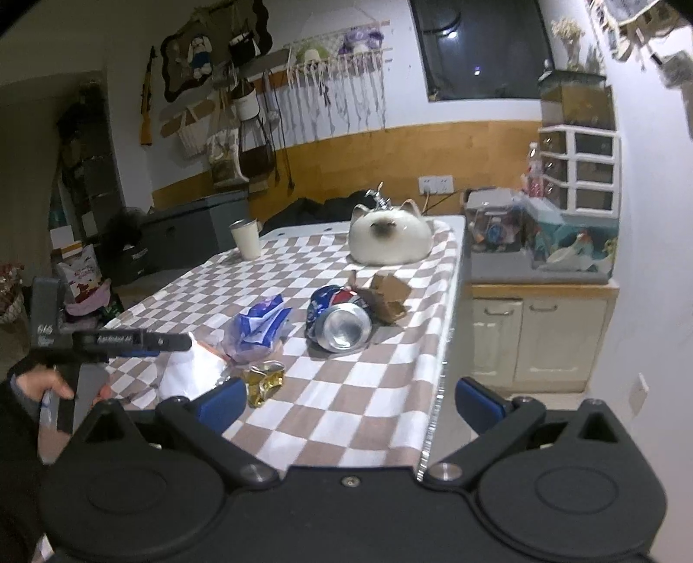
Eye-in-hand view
Work out whether the point at 617,416 or the point at 419,124 is the more distant one. The point at 419,124
i need the depth for the point at 287,192
(in meters) Approx. 1.7 m
Depth reading at the point at 534,388 in meters? Approx. 1.1 m
Range to the point at 499,128 in meters? Approx. 1.2 m
The point at 505,79 or the point at 178,256: which one is nearer the camera? The point at 505,79
Distance, the point at 499,128 to the point at 178,256 in meters? Approx. 1.9 m
Straight-line distance, the point at 534,388 to the point at 287,192 in meters? Approx. 1.6 m
